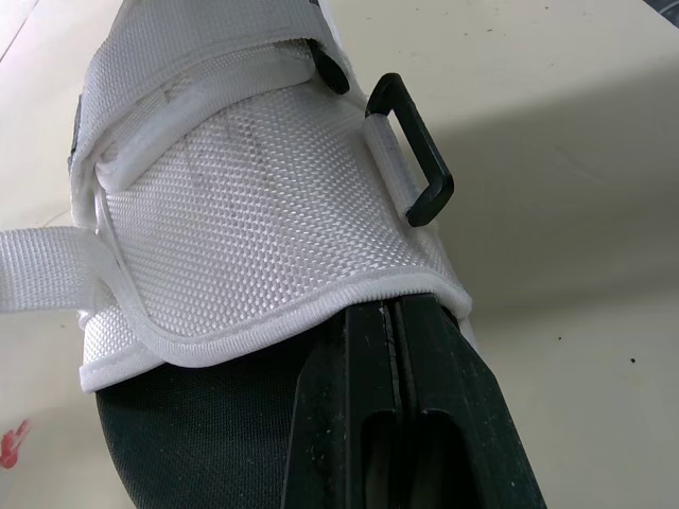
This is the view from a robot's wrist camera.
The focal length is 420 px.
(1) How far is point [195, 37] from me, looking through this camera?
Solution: 9.8cm.
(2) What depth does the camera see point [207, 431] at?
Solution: 10.4cm.
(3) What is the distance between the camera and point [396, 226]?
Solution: 9.2cm.
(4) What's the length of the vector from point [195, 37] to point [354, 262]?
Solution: 6.7cm.
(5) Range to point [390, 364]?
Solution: 6.5cm.
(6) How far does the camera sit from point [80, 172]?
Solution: 11.9cm.
